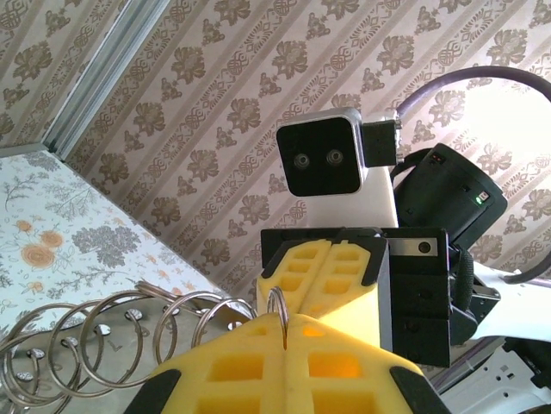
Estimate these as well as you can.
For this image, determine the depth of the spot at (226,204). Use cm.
72.0 centimeters
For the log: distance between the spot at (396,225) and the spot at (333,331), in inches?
4.9 inches
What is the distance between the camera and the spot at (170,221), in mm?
741 millimeters
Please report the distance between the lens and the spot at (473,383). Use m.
0.438 meters
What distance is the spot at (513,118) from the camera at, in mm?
630 millimeters
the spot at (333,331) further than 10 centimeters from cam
No
